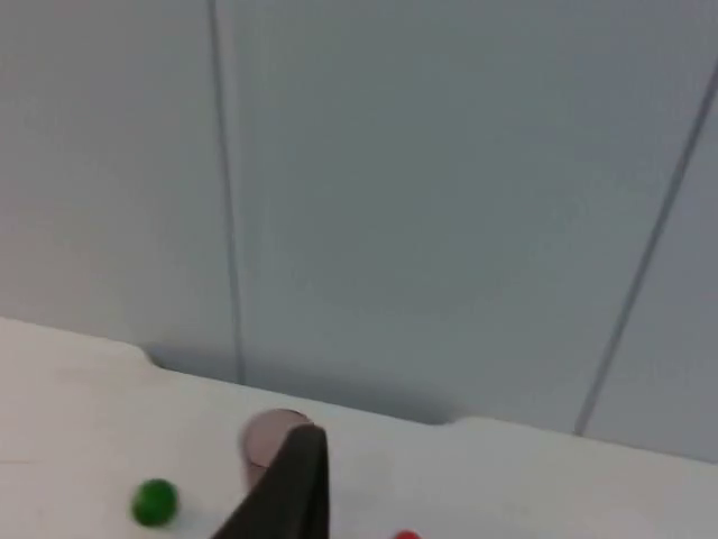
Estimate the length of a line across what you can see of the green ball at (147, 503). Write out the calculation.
True size ≈ 4.3 cm
Edges: (131, 503), (178, 503)
Apparent size = 178 - 131 = 47 px
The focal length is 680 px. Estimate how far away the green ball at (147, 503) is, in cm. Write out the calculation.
Distance = focal length · true size / apparent size = 680 · 4.3 / 47 = 62.2 cm
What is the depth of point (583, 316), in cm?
66.9
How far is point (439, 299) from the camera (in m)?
0.702
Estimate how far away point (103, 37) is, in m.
0.618
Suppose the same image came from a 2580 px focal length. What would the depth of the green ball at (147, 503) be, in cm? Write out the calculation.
Distance = focal length · true size / apparent size = 2580 · 4.3 / 47 = 236.0 cm
